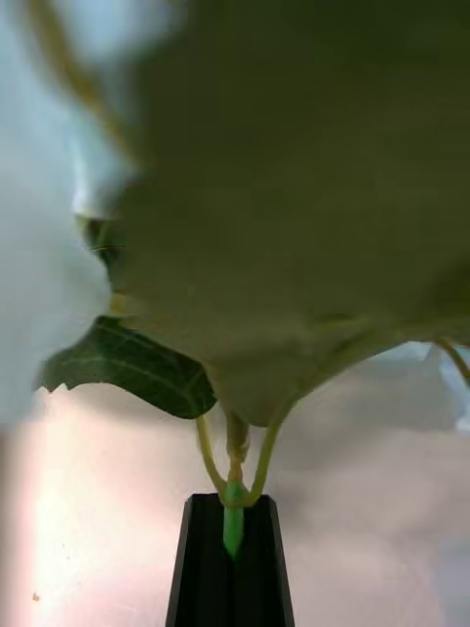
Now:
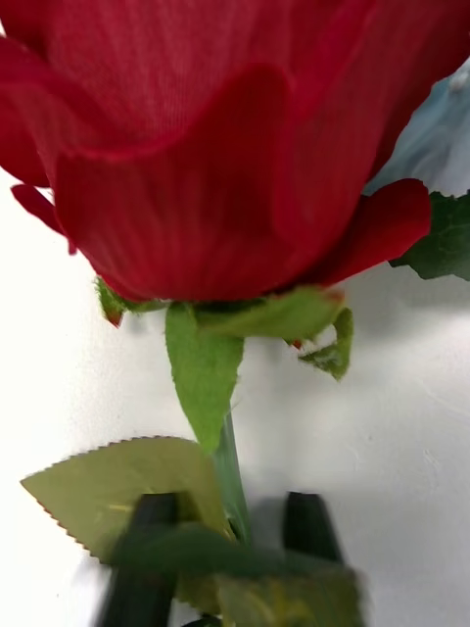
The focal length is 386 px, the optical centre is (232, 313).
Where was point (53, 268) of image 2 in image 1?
out of view
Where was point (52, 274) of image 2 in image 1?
out of view
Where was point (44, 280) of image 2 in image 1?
out of view
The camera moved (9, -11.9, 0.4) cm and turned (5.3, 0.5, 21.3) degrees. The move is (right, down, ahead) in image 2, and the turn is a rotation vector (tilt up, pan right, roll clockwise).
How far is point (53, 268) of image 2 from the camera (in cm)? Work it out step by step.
Same point in image 1: out of view, so can't triangulate
Estimated depth ≈ 11.2 cm
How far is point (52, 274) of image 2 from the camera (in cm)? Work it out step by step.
Same point in image 1: out of view, so can't triangulate
Estimated depth ≈ 11.2 cm
